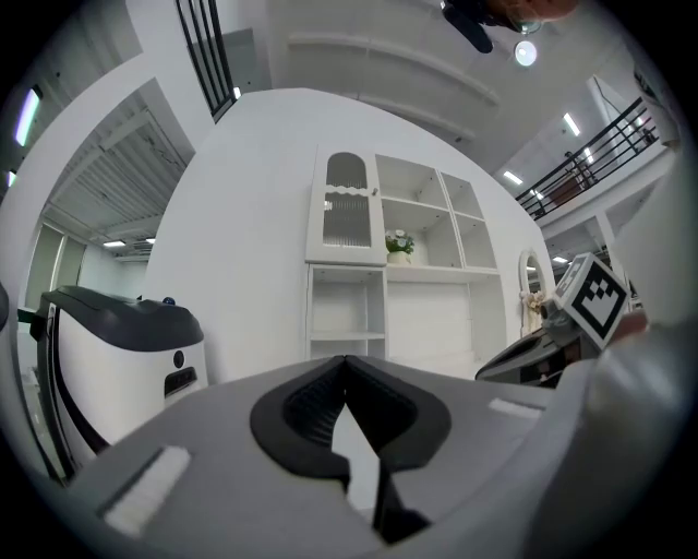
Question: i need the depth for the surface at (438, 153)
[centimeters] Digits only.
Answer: 127.1

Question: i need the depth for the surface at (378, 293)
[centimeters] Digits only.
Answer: 63.4

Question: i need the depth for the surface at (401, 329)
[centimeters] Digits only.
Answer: 80.8

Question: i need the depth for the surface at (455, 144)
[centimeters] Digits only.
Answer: 373.9

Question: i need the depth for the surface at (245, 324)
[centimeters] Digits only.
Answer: 69.9

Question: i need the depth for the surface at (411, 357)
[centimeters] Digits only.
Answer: 77.7

